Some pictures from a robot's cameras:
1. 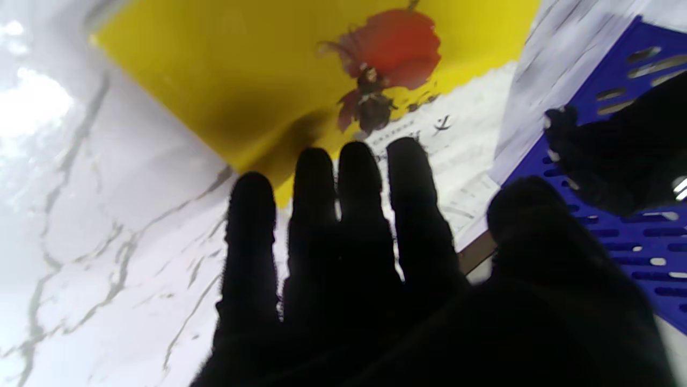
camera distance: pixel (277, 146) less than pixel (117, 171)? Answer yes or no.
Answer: no
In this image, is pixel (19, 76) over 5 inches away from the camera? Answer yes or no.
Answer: no
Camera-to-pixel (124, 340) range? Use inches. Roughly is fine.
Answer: 6
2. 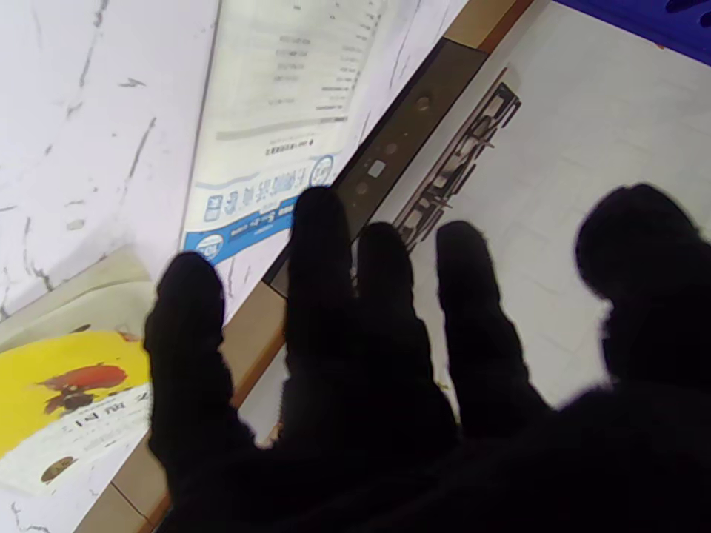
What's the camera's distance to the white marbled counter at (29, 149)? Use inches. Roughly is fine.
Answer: 7
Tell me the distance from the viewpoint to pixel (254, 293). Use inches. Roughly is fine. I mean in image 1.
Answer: 3
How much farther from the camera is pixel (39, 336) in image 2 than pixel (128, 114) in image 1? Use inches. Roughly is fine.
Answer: 6
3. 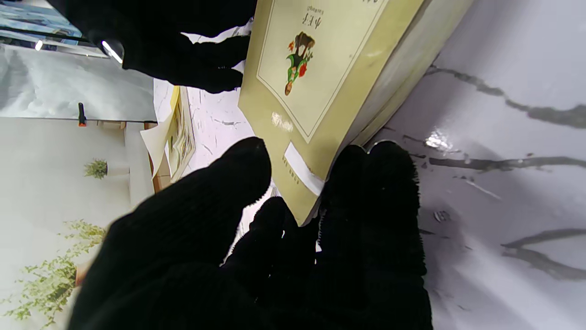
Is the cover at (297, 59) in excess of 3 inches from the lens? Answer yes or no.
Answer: yes
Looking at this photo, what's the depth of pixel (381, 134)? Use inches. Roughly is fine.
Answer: 4
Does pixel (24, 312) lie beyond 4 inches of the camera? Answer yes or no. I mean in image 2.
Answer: yes
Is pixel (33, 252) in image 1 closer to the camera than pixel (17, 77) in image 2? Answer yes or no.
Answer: yes
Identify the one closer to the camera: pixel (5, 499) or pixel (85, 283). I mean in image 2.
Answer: pixel (85, 283)
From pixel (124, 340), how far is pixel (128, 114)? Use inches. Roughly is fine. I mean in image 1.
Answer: 5
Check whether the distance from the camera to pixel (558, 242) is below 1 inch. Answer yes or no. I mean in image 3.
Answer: no
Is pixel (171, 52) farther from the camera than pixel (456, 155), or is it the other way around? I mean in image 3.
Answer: pixel (171, 52)
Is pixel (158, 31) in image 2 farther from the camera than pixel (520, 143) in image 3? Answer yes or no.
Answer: yes
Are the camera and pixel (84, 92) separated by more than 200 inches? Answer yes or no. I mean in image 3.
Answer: no
